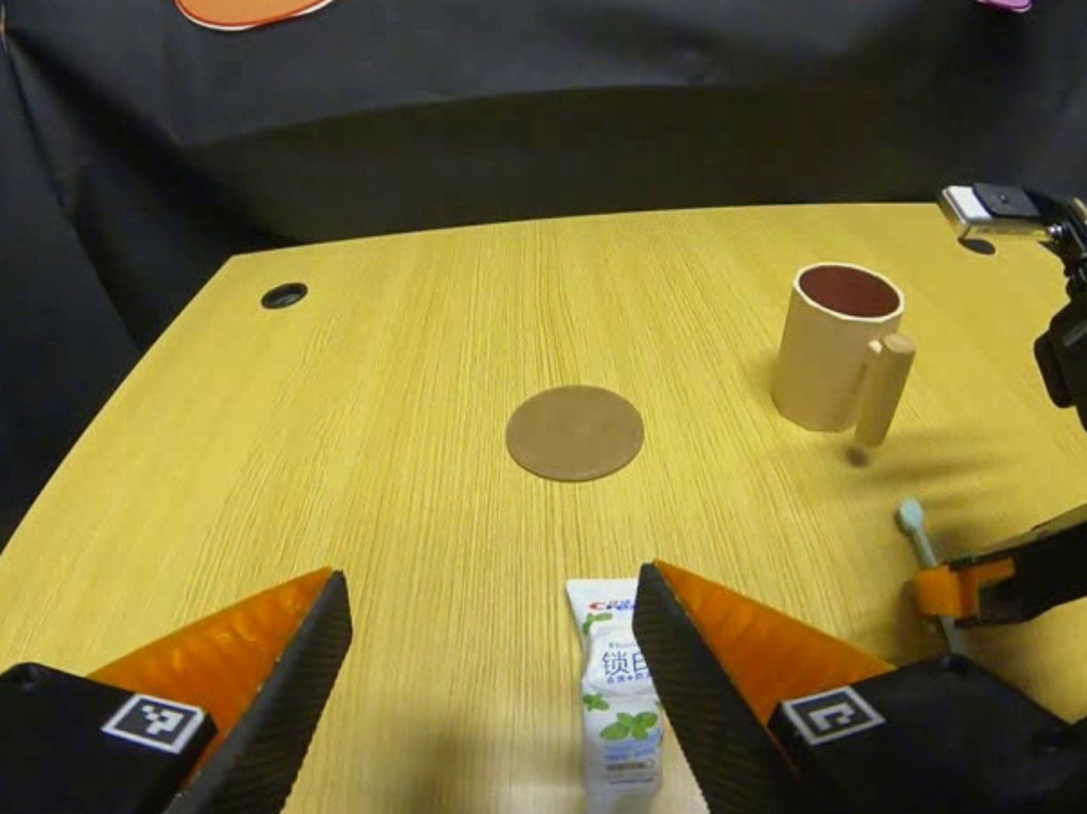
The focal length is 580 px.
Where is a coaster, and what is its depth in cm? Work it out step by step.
Position in the image: (576, 432)
Edge pixels: (506, 434), (643, 434)
Size in the image = 643 - 506 = 137 px
Physical size ~ 8.0 cm
Depth = focal length * physical size / size in the image = 580 * 8.0 / 137 = 33.9 cm
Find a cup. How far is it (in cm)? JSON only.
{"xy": [842, 325], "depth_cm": 26.2}
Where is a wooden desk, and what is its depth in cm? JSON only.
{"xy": [392, 408], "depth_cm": 37.0}
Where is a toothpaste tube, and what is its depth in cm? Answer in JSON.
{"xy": [620, 724], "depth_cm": 18.1}
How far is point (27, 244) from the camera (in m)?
0.54
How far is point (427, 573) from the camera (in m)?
0.26
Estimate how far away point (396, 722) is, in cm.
19.7
